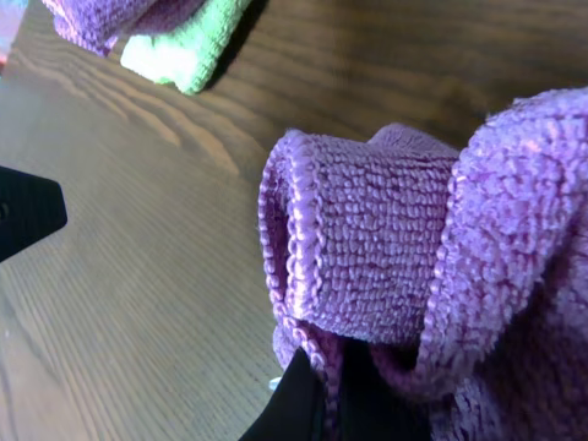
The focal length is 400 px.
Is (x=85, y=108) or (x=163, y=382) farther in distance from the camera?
(x=85, y=108)

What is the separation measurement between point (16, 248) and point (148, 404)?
0.132 meters

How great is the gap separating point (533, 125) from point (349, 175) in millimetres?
32

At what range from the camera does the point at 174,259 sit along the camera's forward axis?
0.741 feet

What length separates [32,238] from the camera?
0.122 meters

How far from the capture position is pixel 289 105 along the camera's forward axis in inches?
7.55

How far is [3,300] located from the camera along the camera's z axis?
14.75 inches

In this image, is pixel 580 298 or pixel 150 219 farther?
pixel 150 219

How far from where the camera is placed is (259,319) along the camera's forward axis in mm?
178

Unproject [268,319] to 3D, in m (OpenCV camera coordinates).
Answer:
(-0.010, 0.043, 0.174)

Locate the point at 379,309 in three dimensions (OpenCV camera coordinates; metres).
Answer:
(0.016, 0.016, 0.071)

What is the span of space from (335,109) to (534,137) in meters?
0.117

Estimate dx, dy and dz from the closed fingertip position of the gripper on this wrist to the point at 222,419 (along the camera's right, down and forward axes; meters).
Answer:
(-0.040, 0.055, 0.086)

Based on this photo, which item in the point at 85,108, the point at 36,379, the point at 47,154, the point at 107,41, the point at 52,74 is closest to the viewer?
the point at 107,41

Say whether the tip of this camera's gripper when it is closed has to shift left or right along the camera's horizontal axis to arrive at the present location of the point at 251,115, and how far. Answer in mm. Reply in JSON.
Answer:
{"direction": "left", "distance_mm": 29}

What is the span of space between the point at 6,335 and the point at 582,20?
43.7cm

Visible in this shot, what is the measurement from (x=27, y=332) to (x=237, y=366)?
235 millimetres

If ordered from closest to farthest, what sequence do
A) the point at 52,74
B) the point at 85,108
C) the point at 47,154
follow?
1. the point at 85,108
2. the point at 47,154
3. the point at 52,74

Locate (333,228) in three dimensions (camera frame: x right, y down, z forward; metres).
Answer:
(0.007, 0.001, 0.067)

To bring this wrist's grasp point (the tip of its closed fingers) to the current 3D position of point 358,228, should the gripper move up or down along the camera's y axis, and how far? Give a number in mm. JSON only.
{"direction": "up", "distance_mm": 33}

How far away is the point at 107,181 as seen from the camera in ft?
0.962

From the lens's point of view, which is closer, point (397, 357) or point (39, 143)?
point (397, 357)

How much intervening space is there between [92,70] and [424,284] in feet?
1.207

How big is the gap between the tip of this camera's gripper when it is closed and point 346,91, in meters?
0.120

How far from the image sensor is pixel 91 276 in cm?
28.1

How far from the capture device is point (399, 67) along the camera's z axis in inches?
6.14

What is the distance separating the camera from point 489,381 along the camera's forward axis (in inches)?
3.22
